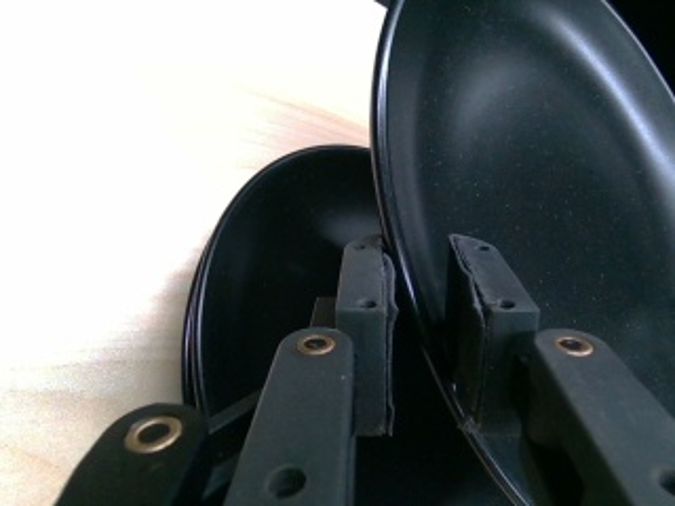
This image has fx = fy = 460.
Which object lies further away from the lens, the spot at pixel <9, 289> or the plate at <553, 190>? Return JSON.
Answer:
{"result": "plate at <553, 190>"}
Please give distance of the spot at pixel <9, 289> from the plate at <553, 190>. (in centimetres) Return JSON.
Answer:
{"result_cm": 19.6}
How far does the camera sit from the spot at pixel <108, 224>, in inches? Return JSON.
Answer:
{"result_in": 7.0}
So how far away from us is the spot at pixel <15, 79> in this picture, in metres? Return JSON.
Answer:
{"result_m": 0.183}
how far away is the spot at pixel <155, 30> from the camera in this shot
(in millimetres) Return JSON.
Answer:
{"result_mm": 239}
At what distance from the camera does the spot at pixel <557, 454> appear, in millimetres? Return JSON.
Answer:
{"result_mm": 61}
